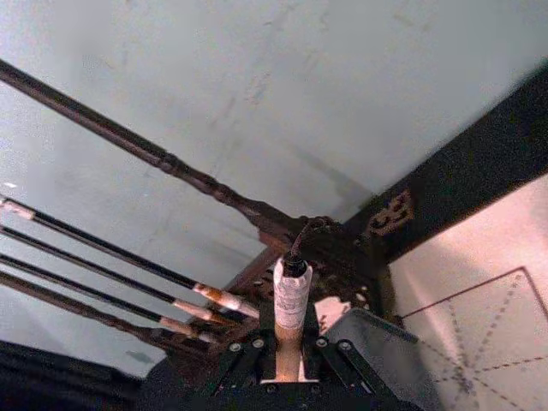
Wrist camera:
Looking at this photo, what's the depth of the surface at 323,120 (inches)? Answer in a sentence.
The surface at 323,120 is at a depth of 12.3 in.
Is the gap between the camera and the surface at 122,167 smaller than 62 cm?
yes
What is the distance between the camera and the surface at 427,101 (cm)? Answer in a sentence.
The camera sees the surface at 427,101 at a depth of 28.9 cm.
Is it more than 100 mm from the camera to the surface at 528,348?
yes
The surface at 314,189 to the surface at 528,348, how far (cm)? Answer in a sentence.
The segment joining the surface at 314,189 and the surface at 528,348 has a length of 23.6 cm.
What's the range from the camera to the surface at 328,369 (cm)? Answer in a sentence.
Seen from the camera, the surface at 328,369 lies at a depth of 14.1 cm.
